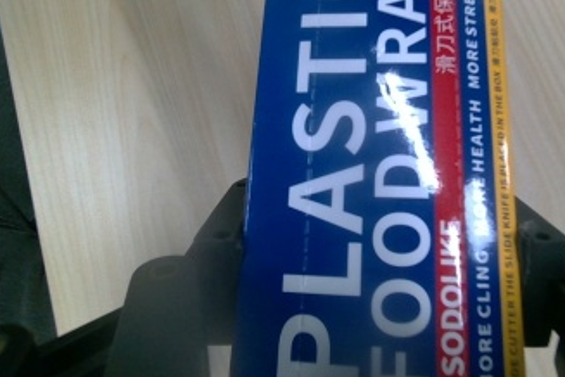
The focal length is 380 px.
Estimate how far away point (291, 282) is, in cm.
6.1
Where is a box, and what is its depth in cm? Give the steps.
Position in the image: (379, 298)
Edges: (249, 179), (510, 179)
Apparent size = 510 − 249 = 261 px
Real size ≈ 4.4 cm
Distance = focal length × real size / apparent size = 380 × 4.4 / 261 = 6.4 cm
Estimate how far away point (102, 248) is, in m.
0.20
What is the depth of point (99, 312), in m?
0.20
